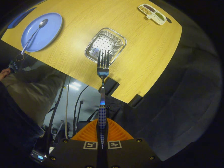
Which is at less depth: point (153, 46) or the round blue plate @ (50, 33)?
round blue plate @ (50, 33)
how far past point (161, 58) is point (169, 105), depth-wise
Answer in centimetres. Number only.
20.8
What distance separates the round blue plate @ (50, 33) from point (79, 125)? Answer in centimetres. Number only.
106.5
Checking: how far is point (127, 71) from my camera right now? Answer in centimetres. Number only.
33.2
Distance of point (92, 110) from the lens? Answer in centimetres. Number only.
146.3
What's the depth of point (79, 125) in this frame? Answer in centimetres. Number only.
84.9
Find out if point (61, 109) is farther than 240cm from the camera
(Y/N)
N
